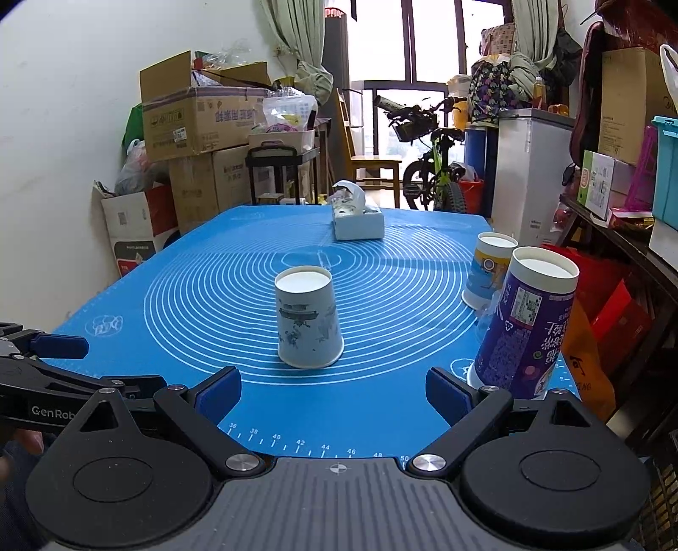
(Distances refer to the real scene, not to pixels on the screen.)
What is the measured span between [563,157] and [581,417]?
1.567 metres

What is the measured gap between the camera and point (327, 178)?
2.083m

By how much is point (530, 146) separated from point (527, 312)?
1393 millimetres

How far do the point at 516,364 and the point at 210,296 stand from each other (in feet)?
1.250

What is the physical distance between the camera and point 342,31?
1.840m

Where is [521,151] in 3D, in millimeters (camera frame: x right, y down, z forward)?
(914, -729, 1262)

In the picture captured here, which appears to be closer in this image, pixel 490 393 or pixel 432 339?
pixel 490 393

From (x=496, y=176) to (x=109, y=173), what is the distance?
7.230 ft

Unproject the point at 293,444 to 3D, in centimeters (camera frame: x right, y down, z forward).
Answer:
(-3.3, 11.1, 22.1)

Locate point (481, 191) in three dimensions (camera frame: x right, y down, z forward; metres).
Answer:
(1.009, -0.746, 1.987)

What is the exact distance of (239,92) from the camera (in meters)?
0.950

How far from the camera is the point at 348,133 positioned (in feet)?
6.527

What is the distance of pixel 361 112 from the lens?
8.705 ft

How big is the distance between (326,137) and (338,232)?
159.7cm

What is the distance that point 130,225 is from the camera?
110.8 cm

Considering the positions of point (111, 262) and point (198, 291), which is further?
point (111, 262)

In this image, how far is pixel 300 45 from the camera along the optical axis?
1547 millimetres

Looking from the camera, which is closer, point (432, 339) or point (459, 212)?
point (432, 339)

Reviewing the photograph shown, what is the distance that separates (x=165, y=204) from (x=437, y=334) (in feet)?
3.865

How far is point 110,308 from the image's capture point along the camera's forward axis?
0.398 m

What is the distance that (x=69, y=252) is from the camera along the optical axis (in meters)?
0.990

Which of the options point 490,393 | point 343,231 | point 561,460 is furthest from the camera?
point 343,231

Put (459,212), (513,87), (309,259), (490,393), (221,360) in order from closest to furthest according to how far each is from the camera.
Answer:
(490,393)
(221,360)
(309,259)
(459,212)
(513,87)
